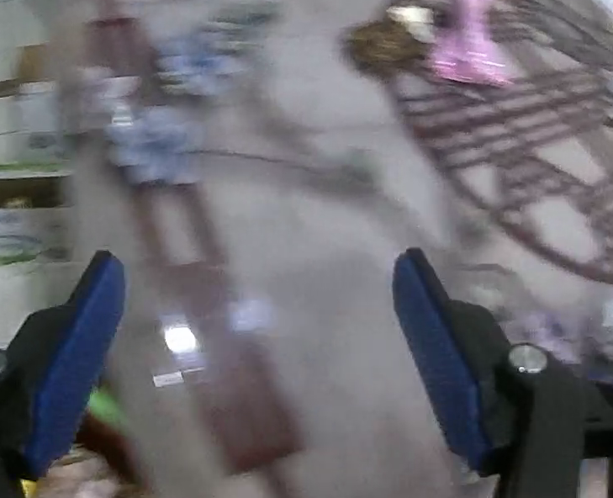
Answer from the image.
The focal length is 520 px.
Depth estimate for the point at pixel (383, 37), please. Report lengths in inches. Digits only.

16.5

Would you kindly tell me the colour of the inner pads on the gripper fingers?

Dark blue.

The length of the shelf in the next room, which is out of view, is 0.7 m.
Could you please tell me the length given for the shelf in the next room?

0.7 m.

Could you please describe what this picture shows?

A blurry view from above of a pale surface with dark reddish-brown patterns and bluish flower-like shapes, with two gripper fingers in the foreground and a few indistinct objects around the edges.

